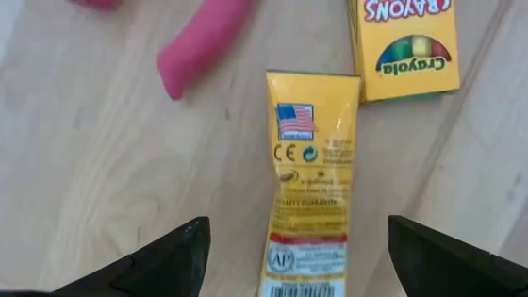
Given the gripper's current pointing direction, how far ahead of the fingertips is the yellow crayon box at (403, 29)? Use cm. About 3.6 centimeters.
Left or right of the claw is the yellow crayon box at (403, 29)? Right.
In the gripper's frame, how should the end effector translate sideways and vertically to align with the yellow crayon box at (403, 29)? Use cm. Right 4.3 centimeters, up 6.8 centimeters.
